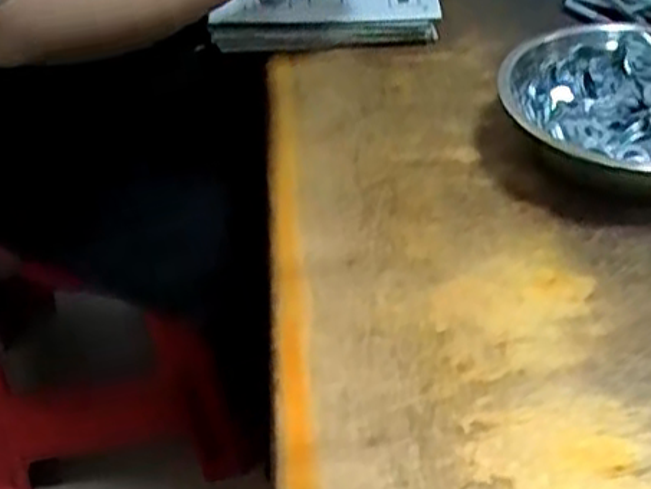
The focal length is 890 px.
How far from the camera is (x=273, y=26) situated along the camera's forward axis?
2.606 feet

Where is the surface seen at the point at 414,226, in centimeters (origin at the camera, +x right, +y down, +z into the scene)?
(6.0, -1.2, 59.9)

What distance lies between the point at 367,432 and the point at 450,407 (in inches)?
1.91

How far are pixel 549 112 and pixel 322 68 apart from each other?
0.651ft

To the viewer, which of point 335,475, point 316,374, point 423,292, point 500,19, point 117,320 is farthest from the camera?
point 117,320

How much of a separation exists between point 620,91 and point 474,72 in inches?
5.73

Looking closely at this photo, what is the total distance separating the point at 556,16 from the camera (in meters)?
0.845

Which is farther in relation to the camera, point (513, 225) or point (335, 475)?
point (513, 225)

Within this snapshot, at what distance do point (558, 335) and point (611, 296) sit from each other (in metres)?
0.048

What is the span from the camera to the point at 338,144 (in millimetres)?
669

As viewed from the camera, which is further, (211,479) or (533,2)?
(211,479)

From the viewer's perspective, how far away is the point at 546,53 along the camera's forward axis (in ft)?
2.184

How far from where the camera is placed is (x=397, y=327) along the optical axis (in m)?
0.528

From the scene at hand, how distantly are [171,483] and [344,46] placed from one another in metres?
0.743

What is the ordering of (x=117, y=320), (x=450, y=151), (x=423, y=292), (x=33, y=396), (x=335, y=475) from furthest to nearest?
1. (x=33, y=396)
2. (x=117, y=320)
3. (x=450, y=151)
4. (x=423, y=292)
5. (x=335, y=475)

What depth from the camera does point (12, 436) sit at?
1212 millimetres

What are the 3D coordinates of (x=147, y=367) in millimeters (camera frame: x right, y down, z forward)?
(-216, 149, 1092)

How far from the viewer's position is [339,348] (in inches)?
20.30

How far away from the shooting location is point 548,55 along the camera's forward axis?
2.194 feet

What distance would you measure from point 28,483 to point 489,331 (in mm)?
941

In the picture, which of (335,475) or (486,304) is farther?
(486,304)

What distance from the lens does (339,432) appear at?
18.55 inches

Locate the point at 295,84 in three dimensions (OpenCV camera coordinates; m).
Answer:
(-0.024, -0.131, 0.738)
